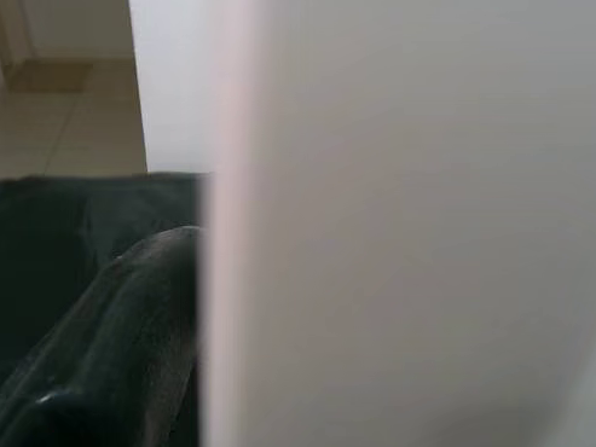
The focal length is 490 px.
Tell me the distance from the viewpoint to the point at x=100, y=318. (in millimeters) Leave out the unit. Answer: 63
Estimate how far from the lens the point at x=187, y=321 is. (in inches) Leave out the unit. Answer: 3.0
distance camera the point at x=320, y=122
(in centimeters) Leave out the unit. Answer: 4.8
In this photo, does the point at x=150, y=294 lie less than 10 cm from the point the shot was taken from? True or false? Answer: True.
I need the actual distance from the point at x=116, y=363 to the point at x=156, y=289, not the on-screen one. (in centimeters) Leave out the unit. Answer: 1.3
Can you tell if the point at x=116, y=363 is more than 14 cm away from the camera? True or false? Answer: False.
